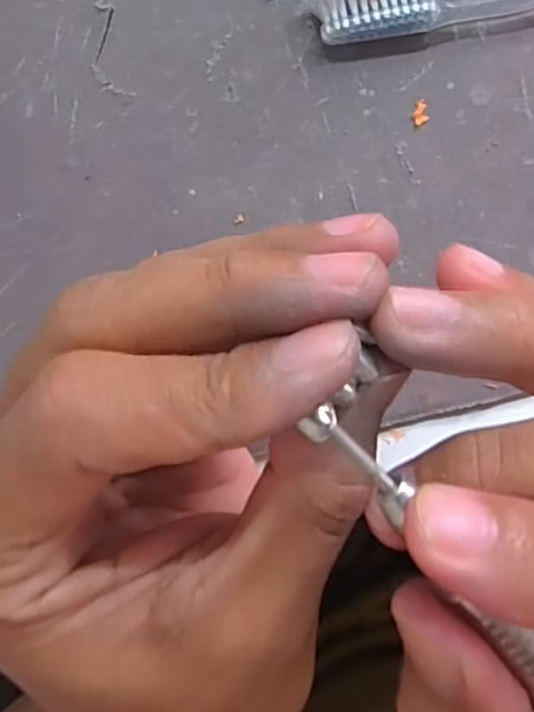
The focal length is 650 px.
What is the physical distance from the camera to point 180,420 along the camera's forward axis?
0.10 m

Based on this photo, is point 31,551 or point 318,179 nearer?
point 31,551

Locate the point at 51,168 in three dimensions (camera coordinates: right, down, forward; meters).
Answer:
(-0.066, -0.059, 0.195)

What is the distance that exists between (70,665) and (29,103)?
0.502ft

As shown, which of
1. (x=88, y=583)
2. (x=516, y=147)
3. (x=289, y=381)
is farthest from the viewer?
(x=516, y=147)

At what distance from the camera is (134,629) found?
0.13 meters

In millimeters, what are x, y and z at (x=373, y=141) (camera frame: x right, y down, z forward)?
(33, -66, 187)

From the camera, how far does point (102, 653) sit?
0.13 meters

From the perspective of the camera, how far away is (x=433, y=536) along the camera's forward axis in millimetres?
96

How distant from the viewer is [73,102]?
7.61 inches

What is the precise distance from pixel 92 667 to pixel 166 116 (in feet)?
0.47

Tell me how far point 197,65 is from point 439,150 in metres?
0.08

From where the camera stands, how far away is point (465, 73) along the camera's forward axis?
0.18m

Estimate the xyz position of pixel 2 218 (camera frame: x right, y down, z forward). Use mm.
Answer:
(-80, -43, 196)

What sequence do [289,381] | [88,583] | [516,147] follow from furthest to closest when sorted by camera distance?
[516,147]
[88,583]
[289,381]

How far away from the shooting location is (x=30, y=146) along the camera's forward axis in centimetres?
19.5

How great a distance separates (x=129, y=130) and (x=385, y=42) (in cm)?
8.4

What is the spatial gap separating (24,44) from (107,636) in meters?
0.17

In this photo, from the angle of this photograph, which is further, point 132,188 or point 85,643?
point 132,188

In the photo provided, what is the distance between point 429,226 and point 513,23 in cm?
7.0

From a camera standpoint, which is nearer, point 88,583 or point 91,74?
point 88,583

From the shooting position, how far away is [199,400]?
0.10 metres

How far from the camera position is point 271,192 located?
19.0cm
